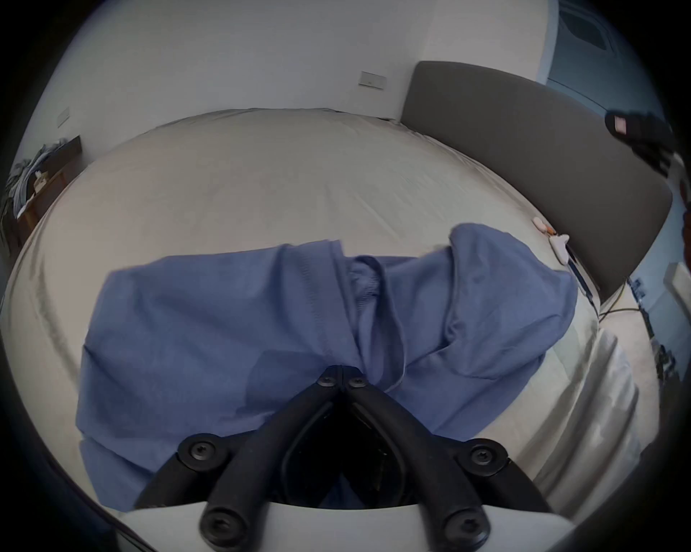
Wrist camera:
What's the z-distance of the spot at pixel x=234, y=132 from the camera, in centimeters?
The spot at pixel x=234, y=132 sits about 40.9cm away.
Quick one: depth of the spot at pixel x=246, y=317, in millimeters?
That's 119mm.
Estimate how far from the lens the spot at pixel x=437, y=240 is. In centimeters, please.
Maybe 22.5cm.
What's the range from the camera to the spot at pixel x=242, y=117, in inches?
Maybe 23.2in.
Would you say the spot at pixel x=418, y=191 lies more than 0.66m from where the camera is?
no
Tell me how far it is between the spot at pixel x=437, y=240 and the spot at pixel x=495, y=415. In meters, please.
Around 0.191m, point to point.
